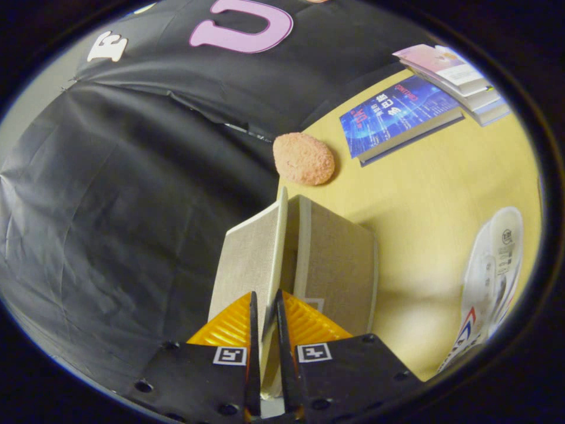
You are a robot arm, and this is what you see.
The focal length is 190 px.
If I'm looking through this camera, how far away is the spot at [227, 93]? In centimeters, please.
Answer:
It's roughly 54.7cm from the lens.
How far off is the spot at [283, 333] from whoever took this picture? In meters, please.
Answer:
0.079m or so.
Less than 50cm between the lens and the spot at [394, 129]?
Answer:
Yes.
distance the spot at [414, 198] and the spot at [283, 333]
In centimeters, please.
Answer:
That's roughly 27.1cm.
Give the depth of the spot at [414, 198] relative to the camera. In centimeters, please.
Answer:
Somewhere near 23.9cm.
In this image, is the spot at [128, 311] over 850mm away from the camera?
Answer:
No.
